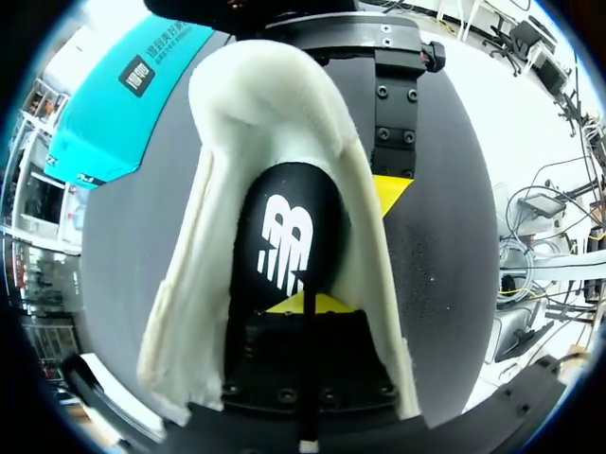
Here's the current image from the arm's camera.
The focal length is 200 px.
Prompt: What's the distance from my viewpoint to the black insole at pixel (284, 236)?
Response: 10.4 cm

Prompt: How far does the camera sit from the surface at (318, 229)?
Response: 10.3 cm

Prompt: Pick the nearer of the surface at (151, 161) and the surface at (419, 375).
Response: the surface at (419, 375)

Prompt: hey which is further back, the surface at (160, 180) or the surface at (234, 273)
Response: the surface at (160, 180)

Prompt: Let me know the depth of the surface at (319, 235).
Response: 10.3 cm

